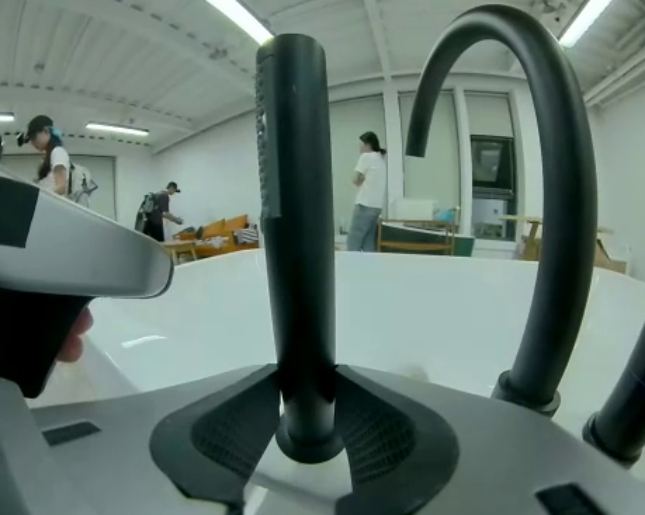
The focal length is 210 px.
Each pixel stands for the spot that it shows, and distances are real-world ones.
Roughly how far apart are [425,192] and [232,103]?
3.408 metres

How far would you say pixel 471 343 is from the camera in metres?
0.571

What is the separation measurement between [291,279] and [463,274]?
0.659 meters

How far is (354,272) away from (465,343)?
425 mm

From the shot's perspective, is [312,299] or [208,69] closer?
[312,299]

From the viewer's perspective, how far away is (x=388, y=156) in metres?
2.647

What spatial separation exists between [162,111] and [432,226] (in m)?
4.546

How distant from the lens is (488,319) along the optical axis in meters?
0.545

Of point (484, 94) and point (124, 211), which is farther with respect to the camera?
point (124, 211)

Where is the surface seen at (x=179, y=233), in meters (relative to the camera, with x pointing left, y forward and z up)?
(2.949, 3.845, 0.495)

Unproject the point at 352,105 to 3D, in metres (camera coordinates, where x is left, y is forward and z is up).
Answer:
(-0.451, 2.731, 2.232)

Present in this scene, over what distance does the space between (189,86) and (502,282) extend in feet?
12.948

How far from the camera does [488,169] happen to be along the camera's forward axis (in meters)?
2.345

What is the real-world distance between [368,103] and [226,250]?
3.017 metres

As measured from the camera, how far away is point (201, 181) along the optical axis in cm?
370.4

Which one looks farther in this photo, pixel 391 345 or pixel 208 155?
pixel 208 155

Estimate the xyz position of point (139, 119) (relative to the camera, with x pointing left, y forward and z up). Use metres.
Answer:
(3.088, 2.520, 2.367)

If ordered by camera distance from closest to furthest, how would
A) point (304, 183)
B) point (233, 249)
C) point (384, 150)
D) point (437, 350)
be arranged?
point (304, 183) → point (437, 350) → point (384, 150) → point (233, 249)

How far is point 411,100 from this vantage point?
2.462m

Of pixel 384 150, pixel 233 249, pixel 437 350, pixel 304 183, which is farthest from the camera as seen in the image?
pixel 233 249

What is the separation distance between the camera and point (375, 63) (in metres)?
2.187

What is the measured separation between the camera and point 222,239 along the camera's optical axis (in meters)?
3.025

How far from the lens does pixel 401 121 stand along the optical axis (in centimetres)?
257.2
